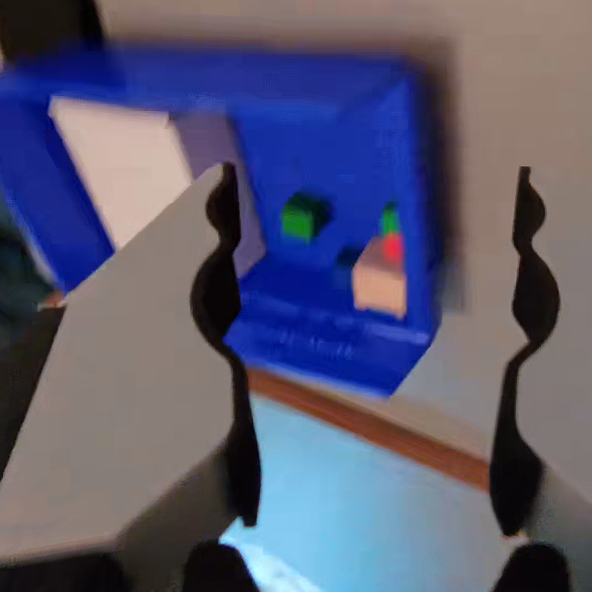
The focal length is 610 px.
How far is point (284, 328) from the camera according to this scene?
0.471 m

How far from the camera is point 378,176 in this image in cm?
41.5

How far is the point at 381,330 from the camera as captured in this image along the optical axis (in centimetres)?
44.7

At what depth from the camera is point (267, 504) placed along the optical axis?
33.79 inches

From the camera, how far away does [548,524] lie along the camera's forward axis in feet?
0.227

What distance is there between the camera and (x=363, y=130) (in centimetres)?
39.6

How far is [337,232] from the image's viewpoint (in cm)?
47.3

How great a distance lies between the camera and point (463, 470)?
1.942 feet

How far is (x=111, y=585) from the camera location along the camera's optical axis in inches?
2.62

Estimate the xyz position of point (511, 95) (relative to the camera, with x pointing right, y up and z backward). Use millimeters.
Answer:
(127, 116, -330)
